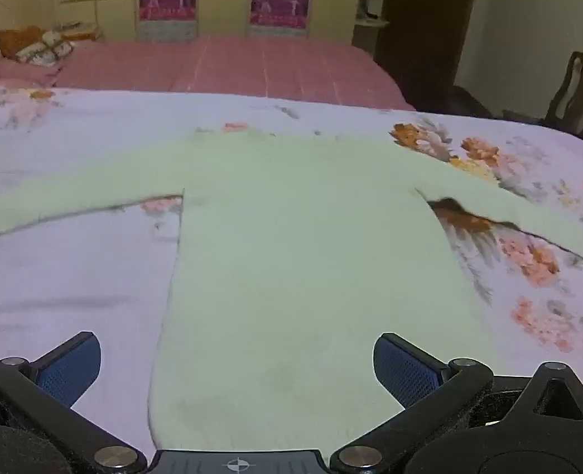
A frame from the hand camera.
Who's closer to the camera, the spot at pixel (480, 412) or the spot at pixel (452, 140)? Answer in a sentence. That would be the spot at pixel (480, 412).
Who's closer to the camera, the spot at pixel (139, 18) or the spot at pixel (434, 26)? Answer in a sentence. That would be the spot at pixel (139, 18).
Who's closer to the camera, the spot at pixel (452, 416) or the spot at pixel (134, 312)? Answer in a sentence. That would be the spot at pixel (452, 416).
